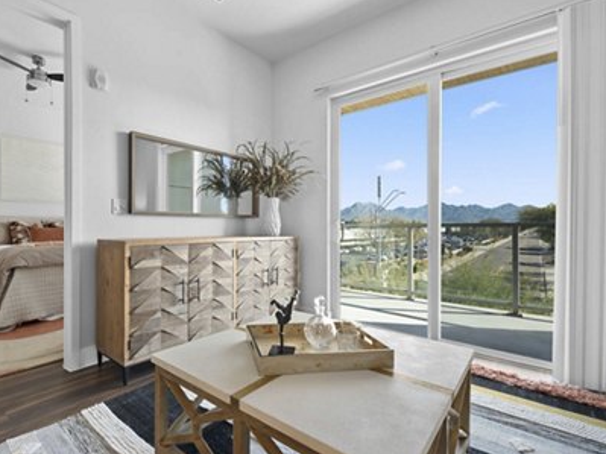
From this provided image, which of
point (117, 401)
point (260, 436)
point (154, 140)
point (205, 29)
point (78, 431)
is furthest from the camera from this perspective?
point (205, 29)

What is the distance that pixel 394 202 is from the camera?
308cm

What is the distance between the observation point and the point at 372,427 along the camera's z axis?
893 mm

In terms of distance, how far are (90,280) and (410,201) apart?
2.50 meters

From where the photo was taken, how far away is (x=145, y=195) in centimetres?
241

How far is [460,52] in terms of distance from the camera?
8.64ft

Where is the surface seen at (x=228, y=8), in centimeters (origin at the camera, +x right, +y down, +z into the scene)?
(-62, -178, 272)

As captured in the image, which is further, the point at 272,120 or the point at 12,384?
the point at 272,120

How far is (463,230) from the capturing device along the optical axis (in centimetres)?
283

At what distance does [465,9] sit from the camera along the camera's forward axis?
8.53 feet

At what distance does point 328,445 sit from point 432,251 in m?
2.26

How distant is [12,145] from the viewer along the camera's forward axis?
4.20m

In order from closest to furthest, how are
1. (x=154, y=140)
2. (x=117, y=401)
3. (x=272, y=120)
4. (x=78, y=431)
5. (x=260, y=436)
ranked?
(x=260, y=436), (x=78, y=431), (x=117, y=401), (x=154, y=140), (x=272, y=120)

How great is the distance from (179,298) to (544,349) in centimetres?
252

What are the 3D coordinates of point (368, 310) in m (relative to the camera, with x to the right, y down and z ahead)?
(0.57, 0.78, 3.35)

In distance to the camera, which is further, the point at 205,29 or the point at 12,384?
the point at 205,29

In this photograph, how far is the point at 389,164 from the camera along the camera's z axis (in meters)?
3.10

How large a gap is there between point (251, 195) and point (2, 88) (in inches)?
144

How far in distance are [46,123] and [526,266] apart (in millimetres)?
5943

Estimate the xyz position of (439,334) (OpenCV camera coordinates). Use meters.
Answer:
(1.01, 0.82, 2.83)

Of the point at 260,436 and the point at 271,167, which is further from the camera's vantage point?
the point at 271,167

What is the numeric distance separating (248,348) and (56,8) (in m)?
2.33

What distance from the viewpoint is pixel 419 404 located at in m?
1.02
